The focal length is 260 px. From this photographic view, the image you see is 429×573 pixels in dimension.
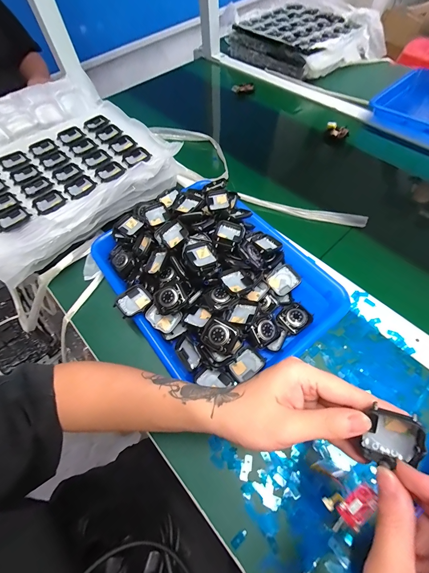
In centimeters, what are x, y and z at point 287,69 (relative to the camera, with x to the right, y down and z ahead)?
(20.1, -60.0, 70.8)

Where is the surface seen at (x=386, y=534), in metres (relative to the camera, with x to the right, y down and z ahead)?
(0.107, 0.154, 0.159)

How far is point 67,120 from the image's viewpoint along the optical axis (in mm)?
549

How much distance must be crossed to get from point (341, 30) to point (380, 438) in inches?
37.00

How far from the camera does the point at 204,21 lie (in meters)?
0.70

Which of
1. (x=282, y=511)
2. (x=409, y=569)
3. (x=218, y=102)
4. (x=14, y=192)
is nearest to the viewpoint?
(x=409, y=569)

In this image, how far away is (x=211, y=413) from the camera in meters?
0.22

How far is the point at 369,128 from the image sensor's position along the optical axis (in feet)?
1.90

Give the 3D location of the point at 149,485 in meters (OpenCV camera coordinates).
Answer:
(-0.094, 0.289, 0.373)

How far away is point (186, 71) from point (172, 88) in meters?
0.07

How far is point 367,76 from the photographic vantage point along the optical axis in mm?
758

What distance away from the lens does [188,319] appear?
0.34m

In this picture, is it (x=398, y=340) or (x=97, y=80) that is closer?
(x=398, y=340)

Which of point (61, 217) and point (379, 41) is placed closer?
point (61, 217)

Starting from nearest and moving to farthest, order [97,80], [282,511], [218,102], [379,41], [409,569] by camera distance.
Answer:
[409,569], [282,511], [379,41], [218,102], [97,80]

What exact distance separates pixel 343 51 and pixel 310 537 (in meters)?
0.98

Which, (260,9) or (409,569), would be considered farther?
(260,9)

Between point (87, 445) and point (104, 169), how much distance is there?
2.936ft

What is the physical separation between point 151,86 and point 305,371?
100.1 cm

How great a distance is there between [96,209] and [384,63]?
2.980ft

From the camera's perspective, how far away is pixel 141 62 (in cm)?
120.0

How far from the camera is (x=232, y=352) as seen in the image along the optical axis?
305mm

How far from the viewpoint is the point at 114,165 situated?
0.44 metres
